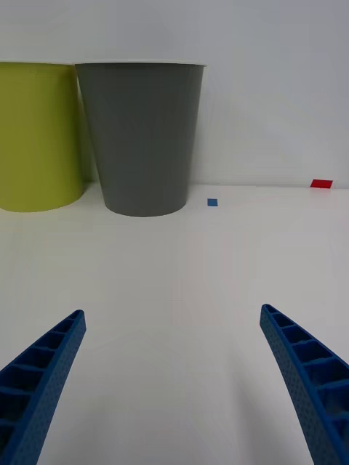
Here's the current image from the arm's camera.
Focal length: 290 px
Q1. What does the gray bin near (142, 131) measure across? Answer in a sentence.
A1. For the gray bin near (142, 131), the width is 0.163 m.

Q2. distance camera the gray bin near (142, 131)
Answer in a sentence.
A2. In this image, the depth of the gray bin near (142, 131) is roughly 0.408 m.

